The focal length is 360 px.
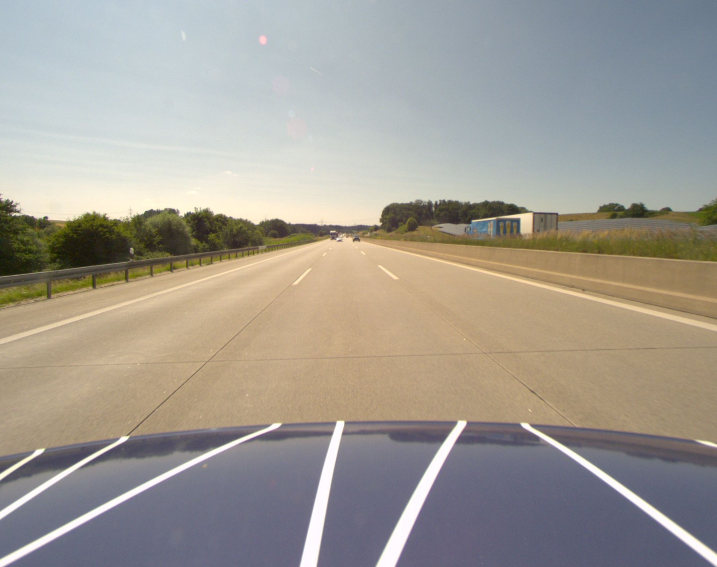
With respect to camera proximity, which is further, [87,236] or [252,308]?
[87,236]

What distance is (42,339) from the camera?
6420mm

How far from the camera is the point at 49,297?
10.8 metres

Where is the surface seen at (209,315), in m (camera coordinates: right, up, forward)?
(-3.37, -0.70, 8.04)

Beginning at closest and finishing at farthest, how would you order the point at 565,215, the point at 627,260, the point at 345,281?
the point at 627,260 → the point at 345,281 → the point at 565,215

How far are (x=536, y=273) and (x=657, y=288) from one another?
436 centimetres

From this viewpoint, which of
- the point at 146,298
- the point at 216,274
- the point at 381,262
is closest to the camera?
the point at 146,298

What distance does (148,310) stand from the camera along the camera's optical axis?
8.72 metres

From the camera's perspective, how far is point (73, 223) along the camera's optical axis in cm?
4253

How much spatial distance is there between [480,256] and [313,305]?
1012cm

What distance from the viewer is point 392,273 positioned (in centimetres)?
1529

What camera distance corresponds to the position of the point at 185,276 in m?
16.8

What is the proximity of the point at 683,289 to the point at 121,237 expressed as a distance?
5387 centimetres

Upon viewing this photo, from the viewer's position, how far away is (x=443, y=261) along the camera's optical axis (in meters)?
21.0

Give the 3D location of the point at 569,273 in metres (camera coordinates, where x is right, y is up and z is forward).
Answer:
(5.67, 0.31, 10.08)

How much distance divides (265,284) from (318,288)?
240 cm

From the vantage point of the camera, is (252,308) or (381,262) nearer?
(252,308)

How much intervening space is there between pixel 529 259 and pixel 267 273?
11.1 m

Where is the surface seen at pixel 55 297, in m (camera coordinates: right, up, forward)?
(-10.31, -0.46, 11.82)

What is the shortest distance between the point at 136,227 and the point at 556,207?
5814cm

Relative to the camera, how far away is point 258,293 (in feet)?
35.7

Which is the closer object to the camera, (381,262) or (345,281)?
(345,281)

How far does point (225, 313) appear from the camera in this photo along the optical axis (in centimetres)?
826
